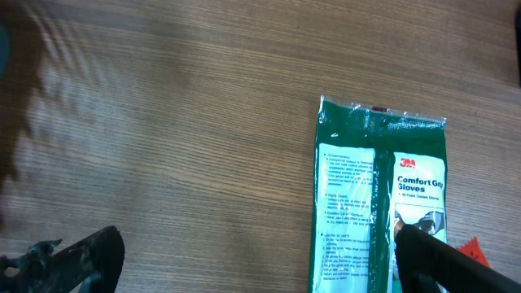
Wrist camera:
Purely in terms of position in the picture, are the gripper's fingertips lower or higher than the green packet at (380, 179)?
In the picture, the gripper's fingertips appear lower than the green packet at (380, 179).
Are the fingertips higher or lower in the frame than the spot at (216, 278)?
The fingertips are higher in the frame.
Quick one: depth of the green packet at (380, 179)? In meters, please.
About 0.237 m from the camera.
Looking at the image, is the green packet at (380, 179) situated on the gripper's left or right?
Right, that's it.
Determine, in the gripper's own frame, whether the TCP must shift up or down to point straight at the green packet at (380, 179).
It's down in the gripper's frame.
